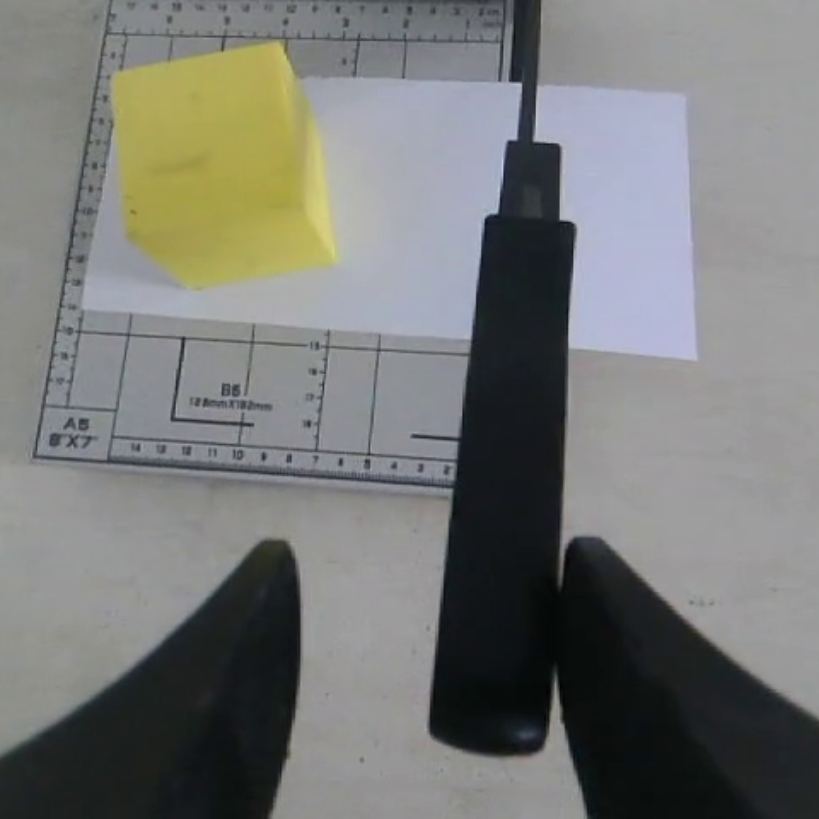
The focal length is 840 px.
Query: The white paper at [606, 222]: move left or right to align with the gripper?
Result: Left
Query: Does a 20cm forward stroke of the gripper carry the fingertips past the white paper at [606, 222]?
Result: No
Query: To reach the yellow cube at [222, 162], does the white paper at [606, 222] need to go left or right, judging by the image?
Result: Left
